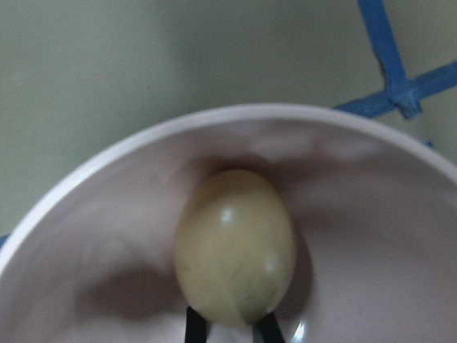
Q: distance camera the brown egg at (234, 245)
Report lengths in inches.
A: 5.5
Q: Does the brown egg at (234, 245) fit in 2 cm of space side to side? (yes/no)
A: No.
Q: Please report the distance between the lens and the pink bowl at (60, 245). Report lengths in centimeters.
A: 15.4
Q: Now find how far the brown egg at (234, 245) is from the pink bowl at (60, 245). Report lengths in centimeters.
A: 7.1
